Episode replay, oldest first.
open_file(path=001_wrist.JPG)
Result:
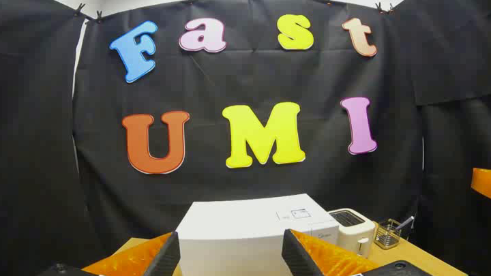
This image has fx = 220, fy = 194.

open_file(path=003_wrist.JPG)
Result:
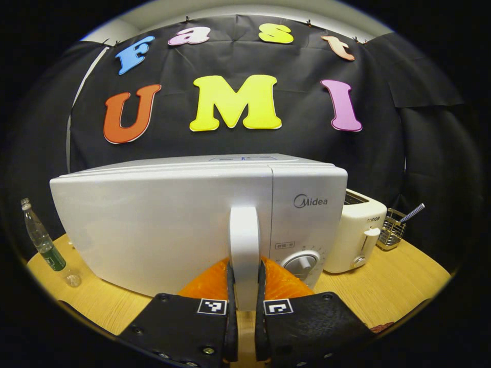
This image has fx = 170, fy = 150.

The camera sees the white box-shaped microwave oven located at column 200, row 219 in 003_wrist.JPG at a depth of 14 cm.
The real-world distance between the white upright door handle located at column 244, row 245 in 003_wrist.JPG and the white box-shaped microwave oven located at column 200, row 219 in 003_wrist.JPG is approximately 5 cm.
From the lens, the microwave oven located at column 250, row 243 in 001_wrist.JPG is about 43 cm away.
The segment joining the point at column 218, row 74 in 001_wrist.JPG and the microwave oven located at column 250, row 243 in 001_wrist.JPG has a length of 77 cm.
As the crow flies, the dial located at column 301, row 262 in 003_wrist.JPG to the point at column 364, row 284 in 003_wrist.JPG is 21 cm.
